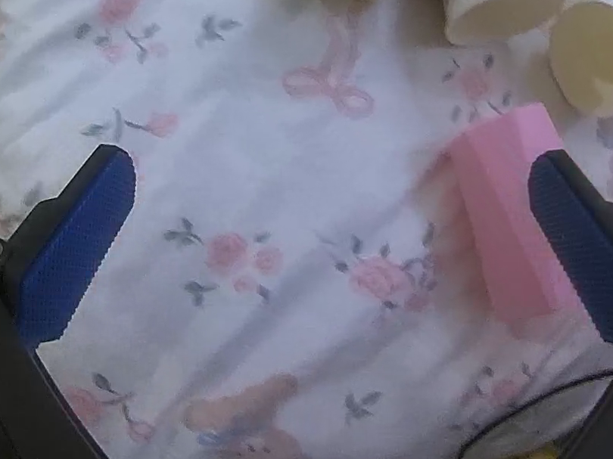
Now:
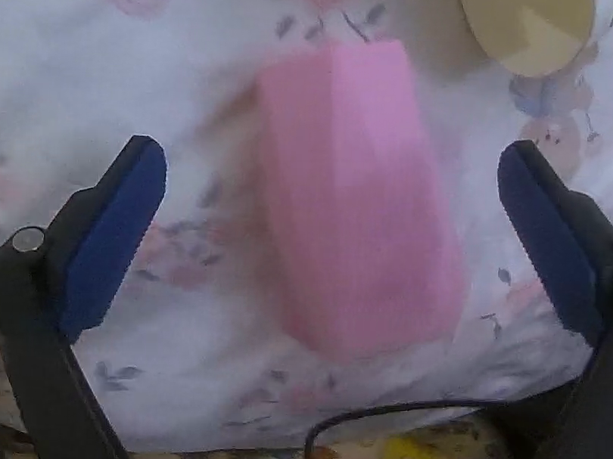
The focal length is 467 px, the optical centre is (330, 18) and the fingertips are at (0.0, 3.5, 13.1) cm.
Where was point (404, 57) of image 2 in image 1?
[546, 113]
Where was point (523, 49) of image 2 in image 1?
[600, 104]
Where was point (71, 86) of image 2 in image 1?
[317, 173]
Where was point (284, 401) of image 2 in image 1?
[493, 394]
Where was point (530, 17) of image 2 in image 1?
[599, 82]
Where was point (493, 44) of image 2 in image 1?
[582, 104]
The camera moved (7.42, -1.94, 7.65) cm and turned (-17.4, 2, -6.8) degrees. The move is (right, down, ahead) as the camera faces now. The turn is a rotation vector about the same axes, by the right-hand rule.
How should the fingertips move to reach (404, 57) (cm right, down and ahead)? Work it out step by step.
Match in image 1: (546, 113)
Lens distortion: too large to triangulate
Depth ≈ 14.4 cm
Right of the camera = (x - centre x) · depth / focal length = (404 - 330) · 14.4 / 467 = 2.3 cm
Down from the camera = (y - centre y) · depth / focal length = (57 - 18) · 14.4 / 467 = 1.2 cm
From the fingertips = (right, down, depth) - fingertips = (2.3, 1.2, 14.4) - (0.0, 3.5, 13.1) = (2.3, -2.3, 1.3) cm
Would the fingertips close on that exact spot? no
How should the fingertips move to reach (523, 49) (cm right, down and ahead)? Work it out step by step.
Match in image 1: (600, 104)
Lens distortion: too large to triangulate
Depth ≈ 16.8 cm
Right of the camera ≈ 7.4 cm
Down from the camera ≈ 1.2 cm
From the fingertips = (right, down, depth) - fingertips = (7.4, 1.2, 16.8) - (0.0, 3.5, 13.1) = (7.4, -2.3, 3.7) cm
Would the fingertips close on that exact spot? no
